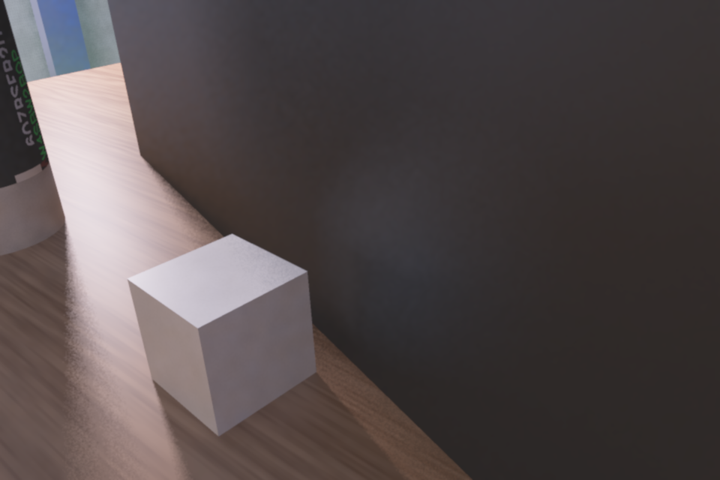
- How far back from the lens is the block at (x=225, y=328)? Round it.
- Somewhere near 0.22 m.
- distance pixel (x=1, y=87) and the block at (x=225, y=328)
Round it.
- The distance is about 0.23 m.
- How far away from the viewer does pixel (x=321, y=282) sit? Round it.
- Estimated at 0.27 m.
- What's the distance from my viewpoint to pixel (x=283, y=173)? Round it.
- That's 0.27 m.
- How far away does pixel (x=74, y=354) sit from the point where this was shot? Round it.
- 0.28 m or so.
